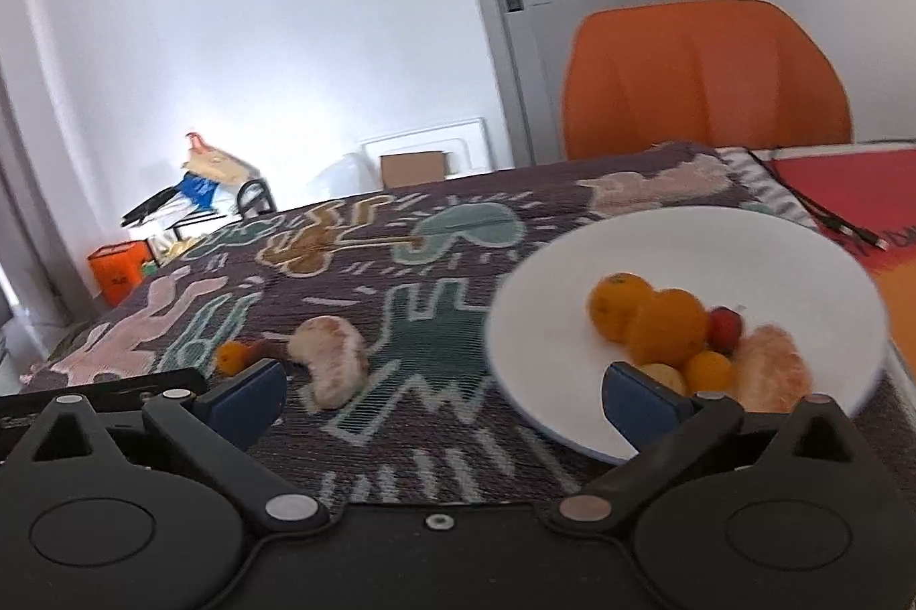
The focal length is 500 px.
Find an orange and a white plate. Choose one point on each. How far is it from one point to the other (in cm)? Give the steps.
Orange: at (614, 302), depth ≈ 24.6 cm
White plate: at (766, 265), depth ≈ 24.8 cm
Offset across the image ≈ 10.3 cm
Depth offset = 24.8 − 24.6 = 0.2 cm
Straight-line distance = √(offset across the image² + depth offset²) = √(10.3² + 0.2²) = 10.3 cm
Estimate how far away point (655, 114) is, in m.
0.697
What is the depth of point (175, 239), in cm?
207.4
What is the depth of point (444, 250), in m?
0.414
